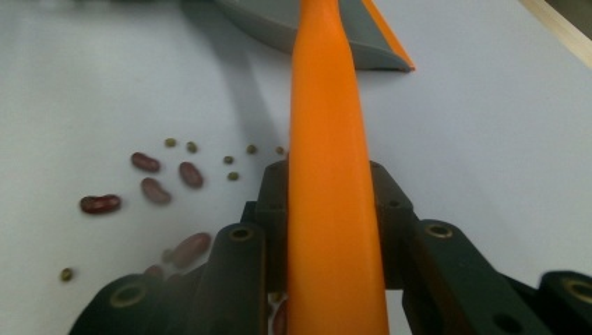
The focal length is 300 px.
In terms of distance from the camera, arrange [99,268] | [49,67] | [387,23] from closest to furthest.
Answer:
[99,268] < [49,67] < [387,23]

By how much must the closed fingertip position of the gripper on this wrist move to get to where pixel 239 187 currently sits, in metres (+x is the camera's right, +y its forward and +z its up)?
(-0.036, 0.035, -0.004)

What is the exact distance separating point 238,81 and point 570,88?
261 mm

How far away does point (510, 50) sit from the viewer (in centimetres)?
25.8

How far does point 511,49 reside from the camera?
260mm

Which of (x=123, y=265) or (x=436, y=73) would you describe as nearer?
(x=123, y=265)

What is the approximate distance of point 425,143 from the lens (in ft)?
0.605

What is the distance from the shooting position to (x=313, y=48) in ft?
0.291

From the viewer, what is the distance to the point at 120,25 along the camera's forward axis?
19.5cm

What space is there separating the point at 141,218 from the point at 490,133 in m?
0.212

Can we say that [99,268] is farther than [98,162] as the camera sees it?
No

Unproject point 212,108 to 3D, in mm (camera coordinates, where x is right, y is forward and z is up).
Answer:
(-47, 171, 33)

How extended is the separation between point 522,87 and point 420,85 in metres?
0.089

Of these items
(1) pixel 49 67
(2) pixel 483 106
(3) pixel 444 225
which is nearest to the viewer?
(3) pixel 444 225

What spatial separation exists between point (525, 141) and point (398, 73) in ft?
0.312

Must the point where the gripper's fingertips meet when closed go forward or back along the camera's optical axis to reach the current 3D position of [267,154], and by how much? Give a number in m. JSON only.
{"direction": "forward", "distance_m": 0.048}

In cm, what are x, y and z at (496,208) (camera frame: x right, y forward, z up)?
(11.1, 16.7, -2.3)

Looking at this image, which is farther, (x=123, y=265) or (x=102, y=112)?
(x=102, y=112)

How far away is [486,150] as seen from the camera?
190mm

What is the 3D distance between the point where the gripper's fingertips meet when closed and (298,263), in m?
0.045

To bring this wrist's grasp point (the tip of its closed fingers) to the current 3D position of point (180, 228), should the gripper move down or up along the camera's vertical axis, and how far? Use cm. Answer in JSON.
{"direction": "down", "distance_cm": 2.0}

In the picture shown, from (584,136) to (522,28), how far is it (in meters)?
0.129

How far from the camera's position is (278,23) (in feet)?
0.596

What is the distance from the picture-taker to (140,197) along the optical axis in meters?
0.136

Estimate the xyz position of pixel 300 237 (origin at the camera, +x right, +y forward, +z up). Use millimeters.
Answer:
(1, 73, -17)

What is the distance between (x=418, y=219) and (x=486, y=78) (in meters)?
0.209

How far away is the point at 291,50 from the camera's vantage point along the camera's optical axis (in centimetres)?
20.2
